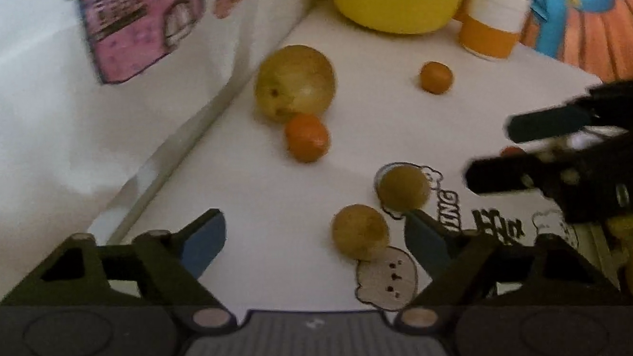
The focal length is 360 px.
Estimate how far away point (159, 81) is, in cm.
15.0
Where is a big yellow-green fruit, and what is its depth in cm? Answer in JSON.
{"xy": [295, 83], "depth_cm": 22.4}
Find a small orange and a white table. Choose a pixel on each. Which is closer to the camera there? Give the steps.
Small orange: at (306, 137), depth ≈ 21.2 cm
White table: at (265, 204), depth ≈ 19.0 cm
Compare the depths: 19.0 < 21.2
Closer: white table
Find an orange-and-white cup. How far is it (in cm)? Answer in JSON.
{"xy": [492, 21], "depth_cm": 38.1}
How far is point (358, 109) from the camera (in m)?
0.279
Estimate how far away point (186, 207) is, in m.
0.179
